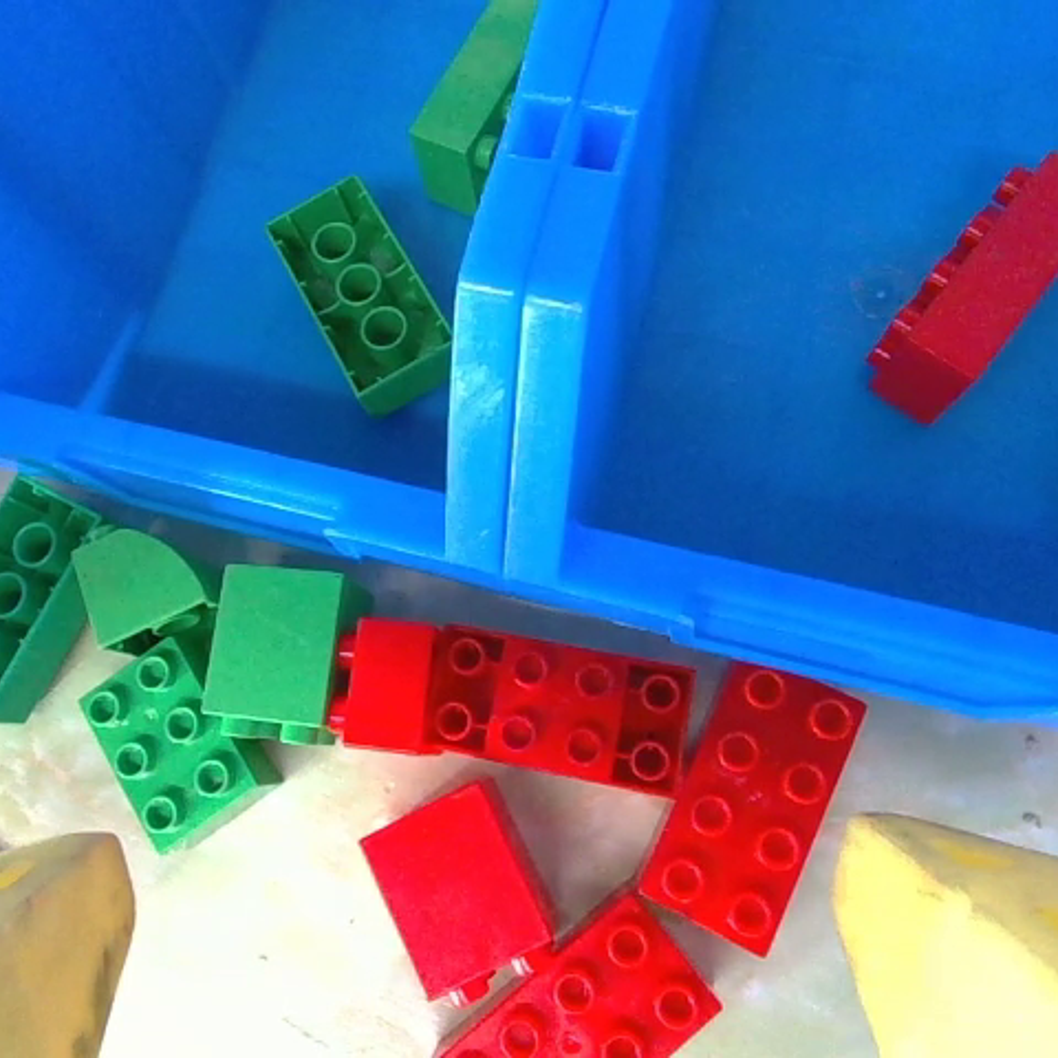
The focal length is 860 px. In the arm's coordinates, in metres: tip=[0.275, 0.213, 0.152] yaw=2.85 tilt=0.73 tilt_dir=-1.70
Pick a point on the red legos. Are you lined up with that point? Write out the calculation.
Red legos: pixel (560, 708)
Going straight down, the gripper lands at: (562, 816)
Offset right in the picture ≈ 0.003 m
Offset up in the picture ≈ 0.026 m
Picture right, in the arm's axes = (cos(yaw), sin(yaw)) = (cos(2.85), sin(2.85)) = (-0.958, 0.287)
Picture up, in the arm's axes = (-sin(yaw), cos(yaw)) = (-0.287, -0.958)
Move = offset right × picture right + offset up × picture up = 0.003 × (-0.958, 0.287) + 0.026 × (-0.287, -0.958) = (-0.010, -0.024) m
New position = tip + move = (0.275, 0.213) + (-0.010, -0.024) = (0.265, 0.189) m
Length of the move = √((-0.010)² + (-0.024)²) = 0.026 m
Lined up (within 0.02 m)? 0.026 ≥ 0.02, so no
